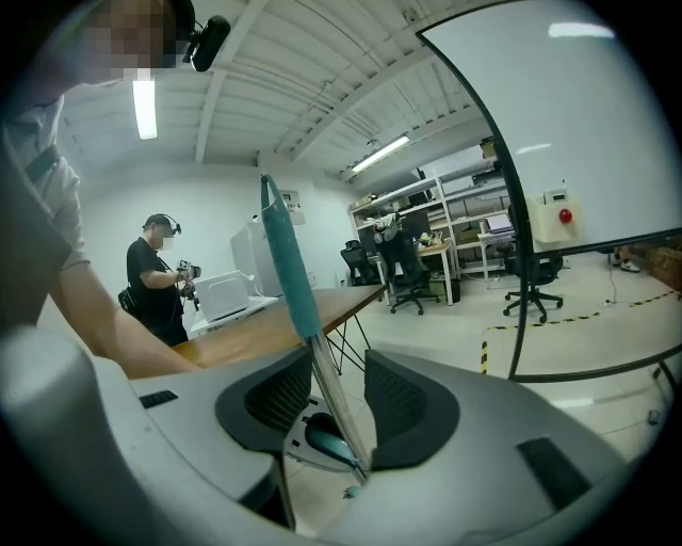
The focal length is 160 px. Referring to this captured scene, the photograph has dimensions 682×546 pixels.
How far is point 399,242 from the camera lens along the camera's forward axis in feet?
6.12

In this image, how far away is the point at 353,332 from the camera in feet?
6.11

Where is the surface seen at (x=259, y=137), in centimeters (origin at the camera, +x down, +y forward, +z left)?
(-192.2, 177.3, 109.8)

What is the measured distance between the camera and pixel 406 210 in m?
2.76

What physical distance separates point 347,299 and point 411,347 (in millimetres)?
1020

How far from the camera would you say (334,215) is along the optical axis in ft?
10.46

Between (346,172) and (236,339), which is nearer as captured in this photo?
(236,339)

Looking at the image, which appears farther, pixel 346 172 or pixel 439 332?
pixel 346 172

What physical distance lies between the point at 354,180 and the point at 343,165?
536 mm

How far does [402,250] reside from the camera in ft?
6.16

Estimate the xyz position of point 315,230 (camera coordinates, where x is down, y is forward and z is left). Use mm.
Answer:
(-681, 2681, 342)

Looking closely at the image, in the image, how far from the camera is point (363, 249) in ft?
8.65

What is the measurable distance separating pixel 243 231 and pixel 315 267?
4.248 ft

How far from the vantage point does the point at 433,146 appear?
2370 millimetres

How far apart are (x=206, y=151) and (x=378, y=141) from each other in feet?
9.64

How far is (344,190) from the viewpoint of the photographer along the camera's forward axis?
361.7 centimetres

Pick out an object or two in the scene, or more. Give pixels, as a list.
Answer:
- thin teal upright handle [287, 277]

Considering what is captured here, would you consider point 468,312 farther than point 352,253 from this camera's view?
No
